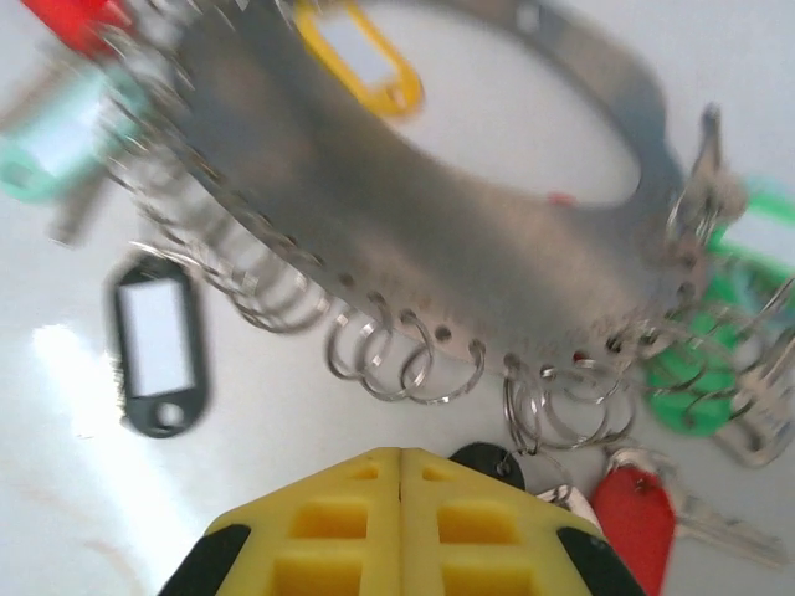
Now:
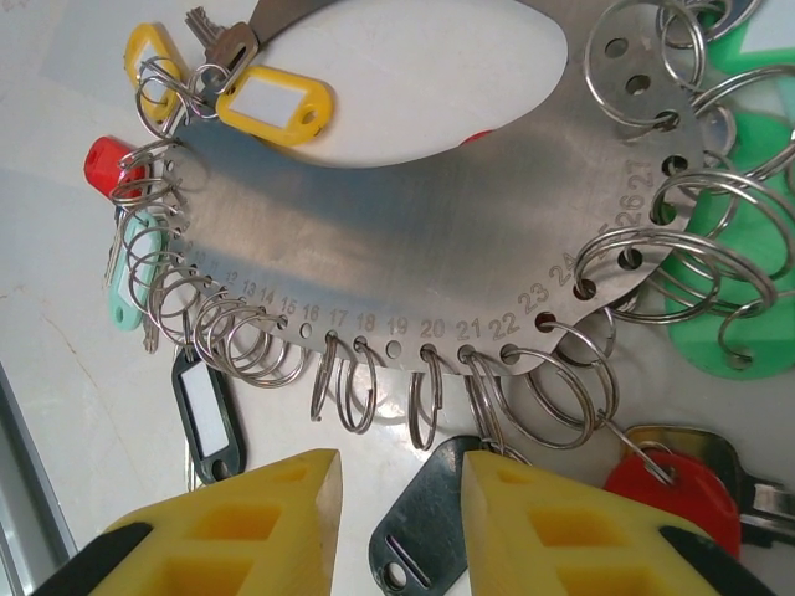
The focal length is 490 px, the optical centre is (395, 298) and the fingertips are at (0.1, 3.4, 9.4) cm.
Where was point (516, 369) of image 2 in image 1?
[550, 386]
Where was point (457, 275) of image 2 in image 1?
[519, 295]
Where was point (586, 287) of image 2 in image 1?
[620, 345]
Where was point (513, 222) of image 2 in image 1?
[574, 276]
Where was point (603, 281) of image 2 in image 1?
[627, 345]
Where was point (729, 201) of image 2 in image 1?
[713, 323]
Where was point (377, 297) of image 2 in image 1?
[438, 283]
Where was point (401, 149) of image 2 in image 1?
[480, 170]
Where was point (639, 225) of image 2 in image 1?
[658, 319]
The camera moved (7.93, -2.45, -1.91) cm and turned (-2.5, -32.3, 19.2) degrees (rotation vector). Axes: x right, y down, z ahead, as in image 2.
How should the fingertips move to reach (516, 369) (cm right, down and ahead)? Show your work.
Same point in image 1: (550, 386)
Lens distortion: small
Corrected for the turn = (550, 386) rotated by (2.5, 32.3, -19.2) degrees = (1000, 256)
Disparity in x = 1000 - 516 = 484 px
Pixels from centre = 1000 - 395 = 605 px
Depth = (focal length * move right - pixels from centre * move ahead) / disparity = (490 * 7.93 - 605 * (-1.91)) / 484 = (3885.7 - (-1155.55)) / 484 = 5041.25 / 484 = 10.4 cm
Right of the camera = (x - centre x) * depth / focal length = (516 - 395) * 10.4 / 490 = 2.6 cm
Down from the camera = (y - centre y) * depth / focal length = (369 - 298) * 10.4 / 490 = 1.5 cm
From the fingertips = (right, down, depth) - fingertips = (2.6, 1.5, 10.4) - (0.1, 3.4, 9.4) = (2.5, -1.9, 1.0) cm
Would the fingertips close on that exact spot? no
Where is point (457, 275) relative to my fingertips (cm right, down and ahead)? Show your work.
Same point in image 1: (519, 295)
Lens distortion: small
Corrected for the turn = (519, 295) rotated by (2.5, 32.3, -19.2) degrees = (888, 151)
Disparity in x = 888 - 457 = 431 px
Pixels from centre = 888 - 395 = 493 px
Depth = (focal length * move right - pixels from centre * move ahead) / disparity = (490 * 7.93 - 493 * (-1.91)) / 431 = (3885.7 - (-941.63)) / 431 = 4827.33 / 431 = 11.2 cm
Right of the camera = (x - centre x) * depth / focal length = (457 - 395) * 11.2 / 490 = 1.4 cm
Down from the camera = (y - centre y) * depth / focal length = (275 - 298) * 11.2 / 490 = -0.5 cm
From the fingertips = (right, down, depth) - fingertips = (1.4, -0.5, 11.2) - (0.1, 3.4, 9.4) = (1.3, -3.9, 1.8) cm
Would the fingertips close on that exact spot? no
